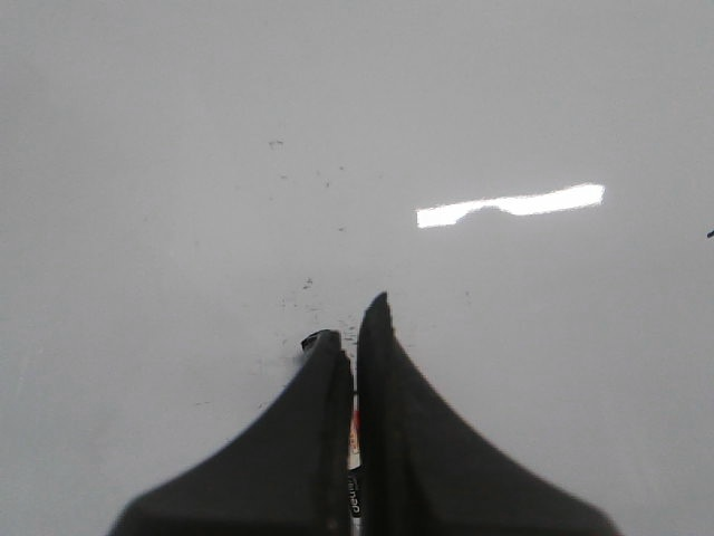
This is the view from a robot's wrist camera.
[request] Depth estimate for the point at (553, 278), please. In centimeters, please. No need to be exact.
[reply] 35 centimeters.
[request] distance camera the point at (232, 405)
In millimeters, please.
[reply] 354 millimeters.
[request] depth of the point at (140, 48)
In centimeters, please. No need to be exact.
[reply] 37 centimeters.
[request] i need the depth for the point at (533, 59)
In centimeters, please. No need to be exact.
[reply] 35 centimeters.
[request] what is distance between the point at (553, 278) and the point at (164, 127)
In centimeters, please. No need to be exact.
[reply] 27 centimeters.
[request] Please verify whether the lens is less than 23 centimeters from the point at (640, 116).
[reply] Nope.
